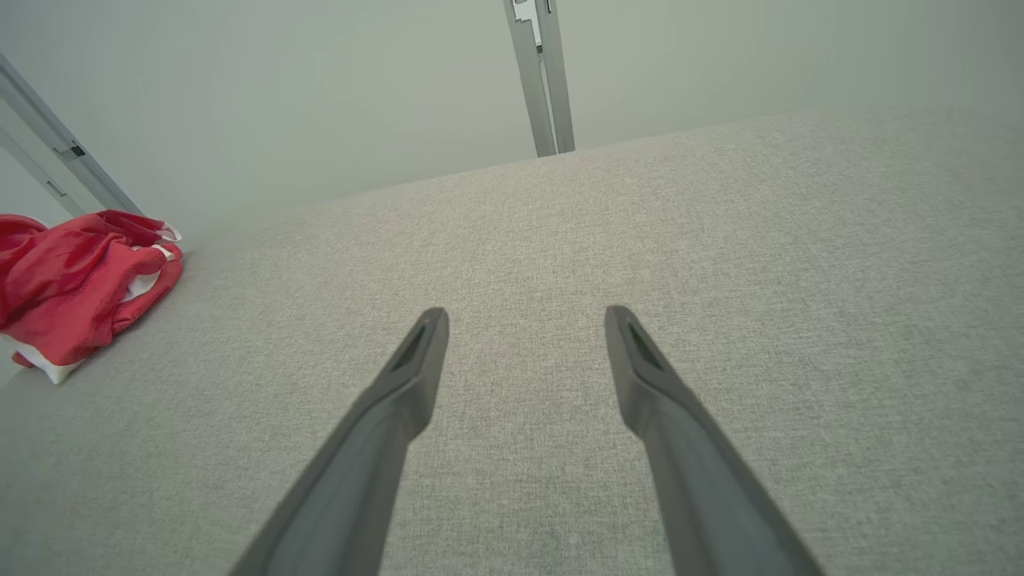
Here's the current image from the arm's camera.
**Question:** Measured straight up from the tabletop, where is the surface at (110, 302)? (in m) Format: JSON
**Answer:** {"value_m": 0.029}

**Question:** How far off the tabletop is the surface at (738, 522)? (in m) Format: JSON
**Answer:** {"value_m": 0.128}

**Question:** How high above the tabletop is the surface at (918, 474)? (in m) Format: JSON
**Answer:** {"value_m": 0.000}

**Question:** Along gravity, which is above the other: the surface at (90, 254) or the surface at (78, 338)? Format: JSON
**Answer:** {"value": "surface at (90, 254)"}

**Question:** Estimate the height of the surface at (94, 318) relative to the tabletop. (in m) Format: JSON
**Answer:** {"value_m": 0.027}

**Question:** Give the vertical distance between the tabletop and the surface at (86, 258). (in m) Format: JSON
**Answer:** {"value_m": 0.058}

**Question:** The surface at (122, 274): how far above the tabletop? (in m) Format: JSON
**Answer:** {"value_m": 0.042}

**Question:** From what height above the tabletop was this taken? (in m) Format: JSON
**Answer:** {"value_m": 0.197}

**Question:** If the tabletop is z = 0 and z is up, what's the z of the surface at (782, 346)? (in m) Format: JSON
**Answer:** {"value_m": 0.000}

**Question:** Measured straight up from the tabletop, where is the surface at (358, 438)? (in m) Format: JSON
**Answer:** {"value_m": 0.139}

